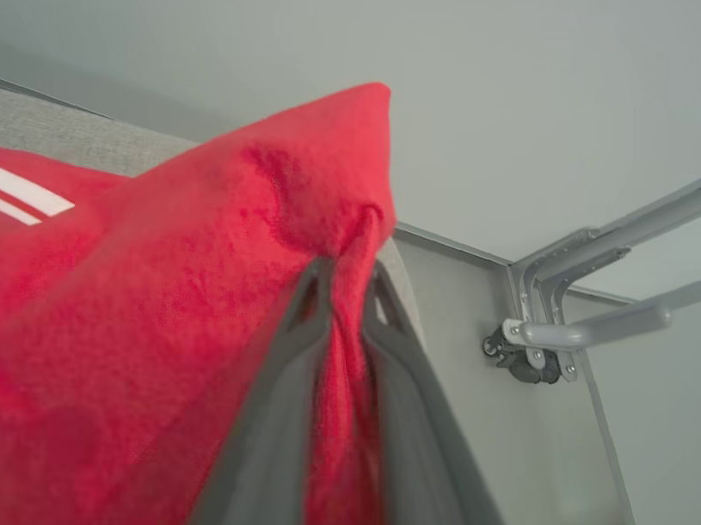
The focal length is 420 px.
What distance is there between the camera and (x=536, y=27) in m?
0.422

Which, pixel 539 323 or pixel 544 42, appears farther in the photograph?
pixel 539 323

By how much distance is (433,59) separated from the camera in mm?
460

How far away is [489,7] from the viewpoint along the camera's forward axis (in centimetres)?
40.7

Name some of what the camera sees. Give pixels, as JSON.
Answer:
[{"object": "garment", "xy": [58, 329]}]

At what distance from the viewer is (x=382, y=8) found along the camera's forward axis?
0.408 metres

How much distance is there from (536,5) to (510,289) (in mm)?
508

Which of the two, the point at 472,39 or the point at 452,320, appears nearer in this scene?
the point at 472,39

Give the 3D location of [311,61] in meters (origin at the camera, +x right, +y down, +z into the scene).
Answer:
(-0.043, -0.225, 0.459)

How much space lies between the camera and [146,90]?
48.3 centimetres

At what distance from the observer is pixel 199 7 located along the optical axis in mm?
397

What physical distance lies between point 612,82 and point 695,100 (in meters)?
0.120

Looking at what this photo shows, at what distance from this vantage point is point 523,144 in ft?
1.870

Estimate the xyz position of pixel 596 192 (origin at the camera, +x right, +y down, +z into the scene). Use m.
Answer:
(0.395, -0.112, 0.668)

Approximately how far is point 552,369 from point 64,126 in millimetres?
739

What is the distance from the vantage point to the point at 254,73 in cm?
46.9

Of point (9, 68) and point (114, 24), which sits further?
point (9, 68)

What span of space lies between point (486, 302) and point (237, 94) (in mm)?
533
